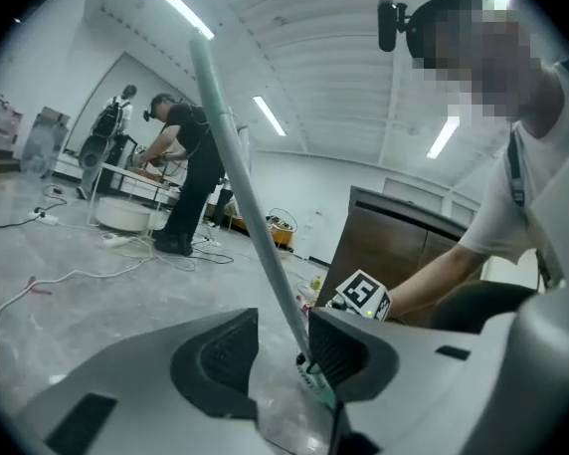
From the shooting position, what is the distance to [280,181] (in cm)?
433.8

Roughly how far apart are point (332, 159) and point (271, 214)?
2304 millimetres

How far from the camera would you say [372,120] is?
2239 mm

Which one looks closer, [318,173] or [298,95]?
[298,95]

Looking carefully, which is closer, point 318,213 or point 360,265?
point 360,265

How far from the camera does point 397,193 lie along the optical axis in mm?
3113

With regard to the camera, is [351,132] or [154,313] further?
[351,132]

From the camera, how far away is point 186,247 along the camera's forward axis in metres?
1.03

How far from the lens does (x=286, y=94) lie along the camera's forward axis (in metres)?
2.38

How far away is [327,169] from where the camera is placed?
12.569 feet

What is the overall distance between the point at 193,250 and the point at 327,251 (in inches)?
116.89

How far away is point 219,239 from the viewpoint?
2.12 meters

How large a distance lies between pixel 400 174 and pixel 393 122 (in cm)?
168.6

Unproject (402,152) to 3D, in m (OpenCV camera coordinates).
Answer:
(2.560, -1.654, 2.589)

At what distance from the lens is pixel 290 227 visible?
12.745 ft

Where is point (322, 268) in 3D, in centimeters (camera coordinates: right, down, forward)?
(82.1, 87.2, 307.3)

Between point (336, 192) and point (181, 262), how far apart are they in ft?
11.87

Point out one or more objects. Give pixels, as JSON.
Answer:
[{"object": "pole", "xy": [247, 216]}]
